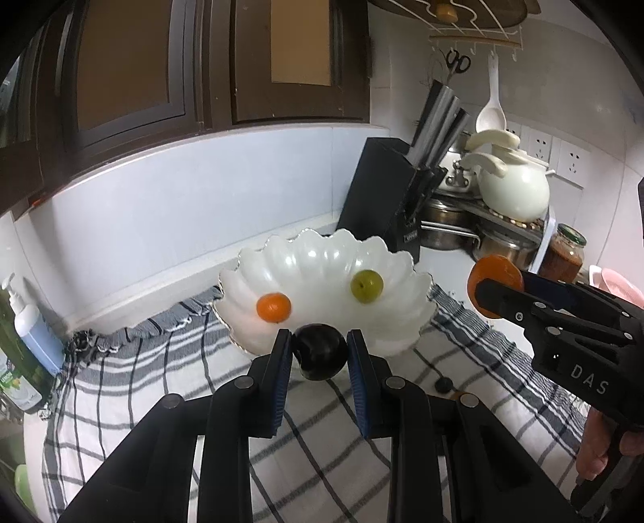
Estimate how far from the lens pixel (x=364, y=172) is. The depth is 388 mm.
Need depth of pixel (x=125, y=393) from the camera. Its depth is about 223 mm.
which is deeper pixel (x=201, y=264) or pixel (x=442, y=357) The farther one is pixel (x=201, y=264).
how far is it pixel (x=505, y=163) to pixel (x=201, y=264) That's roughly 559 mm.
Pick the farther one: pixel (x=440, y=373) or pixel (x=505, y=163). Probably pixel (x=505, y=163).
